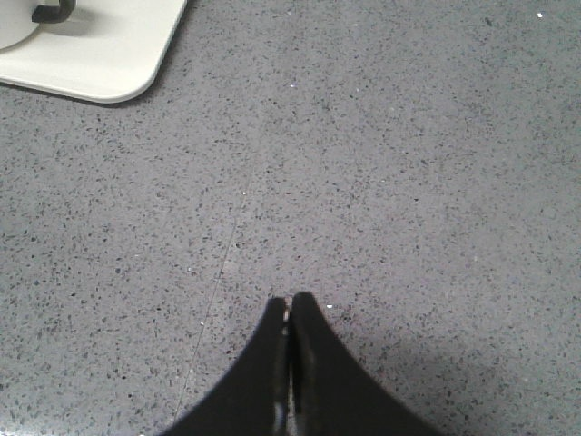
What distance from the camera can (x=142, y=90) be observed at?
0.332 meters

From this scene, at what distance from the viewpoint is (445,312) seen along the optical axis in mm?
284

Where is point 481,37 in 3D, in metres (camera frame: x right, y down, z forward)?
(0.172, -0.151, 0.400)

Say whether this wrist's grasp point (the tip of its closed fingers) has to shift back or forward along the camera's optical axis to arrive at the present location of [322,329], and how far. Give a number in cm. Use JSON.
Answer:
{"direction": "back", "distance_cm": 2.3}

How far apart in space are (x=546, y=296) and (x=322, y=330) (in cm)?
25.9

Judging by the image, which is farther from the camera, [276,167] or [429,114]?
[429,114]

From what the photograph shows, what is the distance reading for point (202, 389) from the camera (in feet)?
0.829

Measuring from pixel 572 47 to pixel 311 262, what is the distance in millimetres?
319

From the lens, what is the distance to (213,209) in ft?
0.995

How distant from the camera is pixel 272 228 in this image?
0.300 m

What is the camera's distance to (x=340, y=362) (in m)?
0.081

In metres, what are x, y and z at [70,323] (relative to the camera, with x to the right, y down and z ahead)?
(-0.127, 0.068, 0.263)

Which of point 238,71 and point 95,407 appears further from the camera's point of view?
point 238,71

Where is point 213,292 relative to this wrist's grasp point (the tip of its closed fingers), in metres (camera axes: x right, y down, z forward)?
(-0.049, 0.021, 0.161)

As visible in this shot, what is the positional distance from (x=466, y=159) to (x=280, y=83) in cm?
15.5

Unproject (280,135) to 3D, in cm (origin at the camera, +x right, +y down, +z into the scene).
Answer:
(-0.6, -5.4, 33.5)

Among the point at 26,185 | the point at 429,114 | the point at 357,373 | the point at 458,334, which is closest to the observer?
the point at 357,373

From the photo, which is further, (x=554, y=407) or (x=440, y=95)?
(x=440, y=95)

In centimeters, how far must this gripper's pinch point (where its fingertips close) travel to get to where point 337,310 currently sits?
16.8

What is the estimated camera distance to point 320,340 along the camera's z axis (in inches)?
3.50

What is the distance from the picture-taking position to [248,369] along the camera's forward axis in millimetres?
79

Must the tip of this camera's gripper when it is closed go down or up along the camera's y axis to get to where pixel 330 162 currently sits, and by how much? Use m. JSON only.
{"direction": "up", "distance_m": 0.065}

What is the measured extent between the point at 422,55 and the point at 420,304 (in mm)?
218

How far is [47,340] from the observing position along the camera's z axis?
0.258 m

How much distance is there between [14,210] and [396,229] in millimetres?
252

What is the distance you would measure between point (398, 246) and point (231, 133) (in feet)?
0.478

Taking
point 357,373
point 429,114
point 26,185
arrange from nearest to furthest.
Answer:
point 357,373 < point 26,185 < point 429,114
